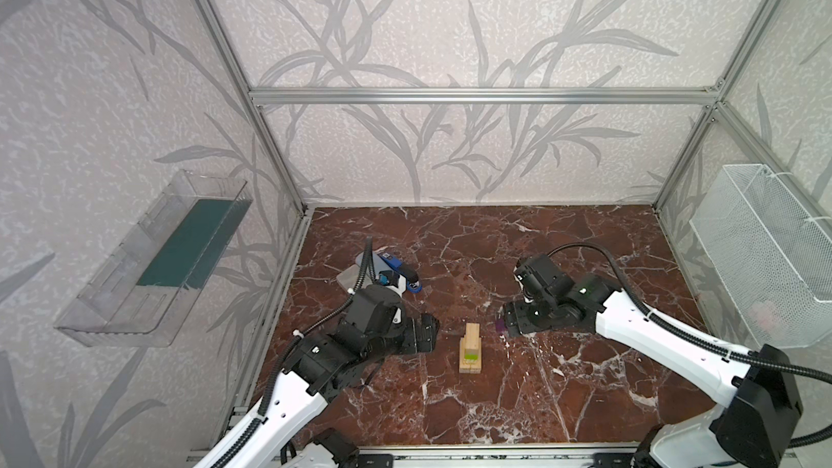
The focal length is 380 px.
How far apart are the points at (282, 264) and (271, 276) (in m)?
0.051
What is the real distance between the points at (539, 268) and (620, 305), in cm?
13.8
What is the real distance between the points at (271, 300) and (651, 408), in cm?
101.3
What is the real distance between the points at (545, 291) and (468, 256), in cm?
51.9
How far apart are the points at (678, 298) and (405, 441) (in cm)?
78.9
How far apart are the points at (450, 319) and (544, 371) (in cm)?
26.5
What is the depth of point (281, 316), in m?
0.994
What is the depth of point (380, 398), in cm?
85.2
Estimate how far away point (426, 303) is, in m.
1.012
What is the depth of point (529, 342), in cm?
93.9
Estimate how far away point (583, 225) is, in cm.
119.5
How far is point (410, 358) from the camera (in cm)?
91.4
